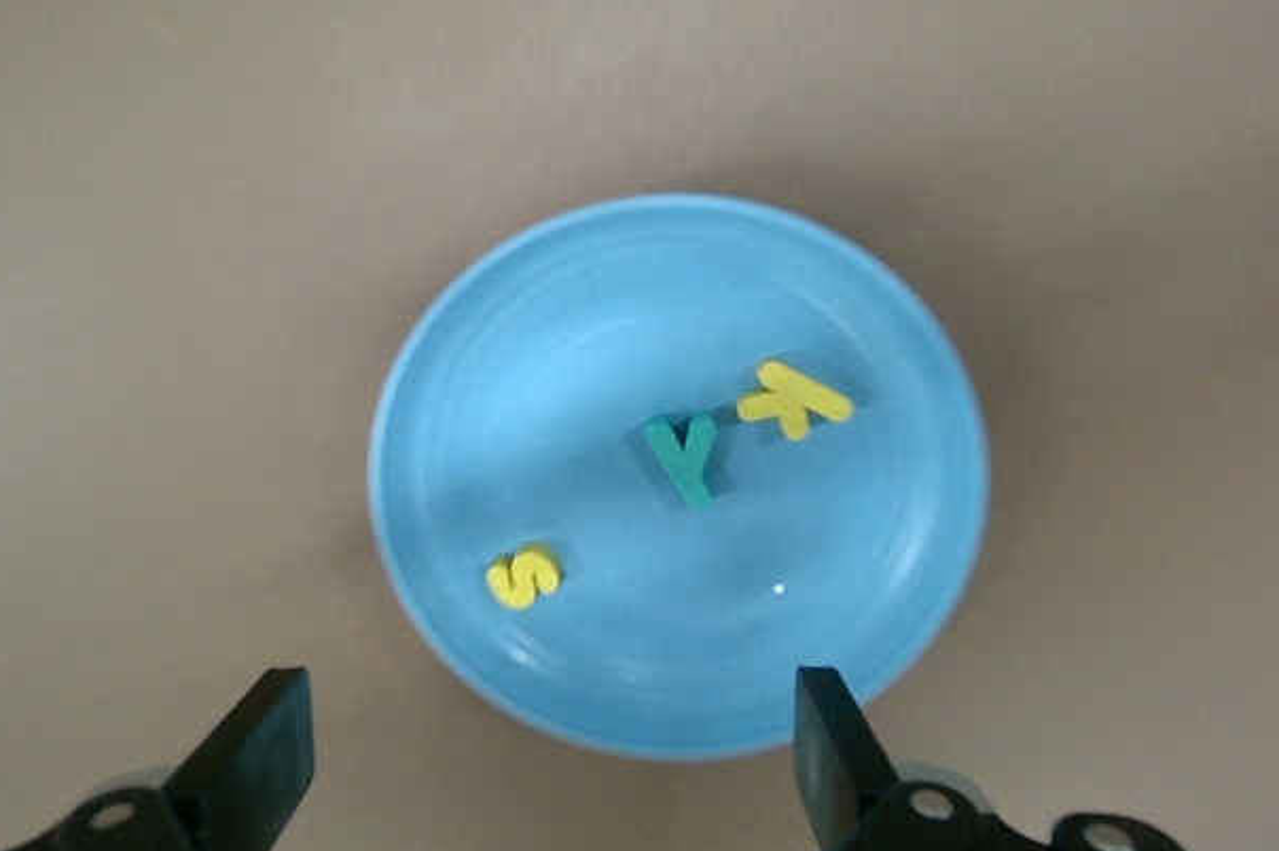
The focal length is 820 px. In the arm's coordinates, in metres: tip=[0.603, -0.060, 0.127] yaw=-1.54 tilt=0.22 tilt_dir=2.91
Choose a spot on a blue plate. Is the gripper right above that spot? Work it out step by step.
Blue plate: at (632, 312)
Spot straight below the gripper: (598, 449)
Gap right in the image ~ 0.012 m
Gap up in the image ~ 0.048 m
Image right, in the arm's axes = (cos(yaw), sin(yaw)) = (cos(-1.54), sin(-1.54)) = (0.031, -1.000)
Image up, in the arm's axes = (-sin(yaw), cos(yaw)) = (1.000, 0.031)
Move = gap right * image right + gap up * image up = 0.012 * (0.031, -1.000) + 0.048 * (1.000, 0.031) = (0.048, -0.011) m
Goal = tip + move = (0.603, -0.060) + (0.048, -0.011) = (0.651, -0.071) m
Length of the move = sqrt(0.048**2 + (-0.011)**2) = 0.049 m
Lined up (within 0.02 m)? 0.049 >= 0.02, so no
